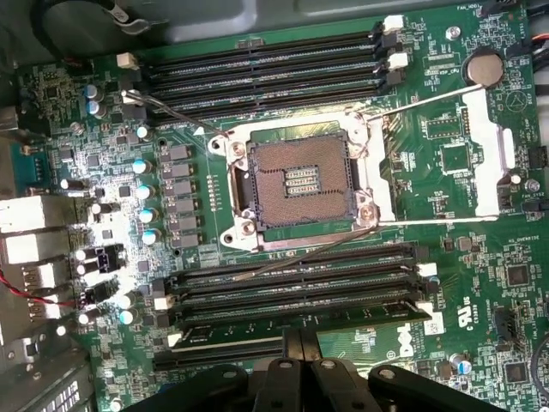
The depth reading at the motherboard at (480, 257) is 200 millimetres.
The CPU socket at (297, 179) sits 201 millimetres from the camera.
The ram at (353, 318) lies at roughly 185 millimetres from the camera.
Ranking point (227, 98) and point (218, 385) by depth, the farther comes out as point (227, 98).
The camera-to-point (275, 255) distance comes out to 202 millimetres.
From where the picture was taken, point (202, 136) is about 202 millimetres away.
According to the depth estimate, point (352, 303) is 200 millimetres from the camera.
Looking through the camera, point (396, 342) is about 202 millimetres away.
